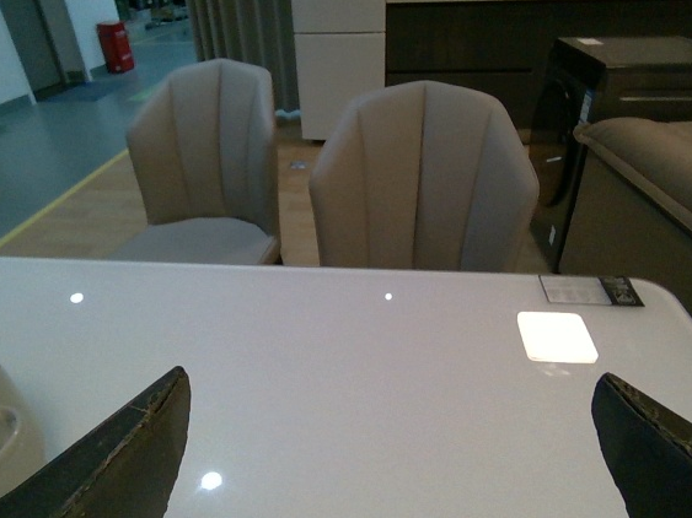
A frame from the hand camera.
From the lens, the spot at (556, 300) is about 734 mm away.
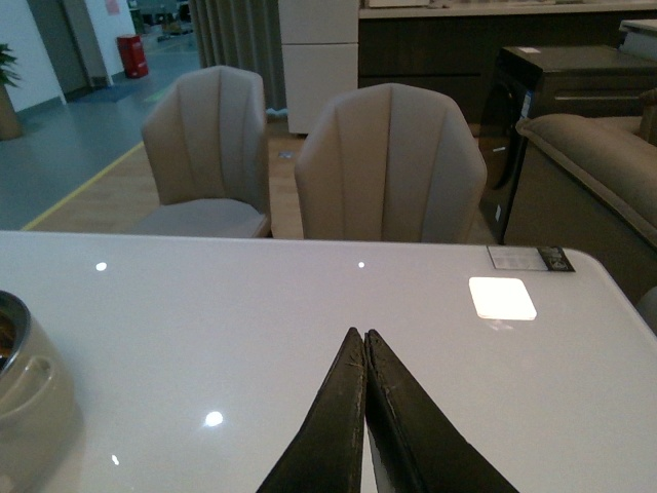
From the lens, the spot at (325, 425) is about 69 mm away.
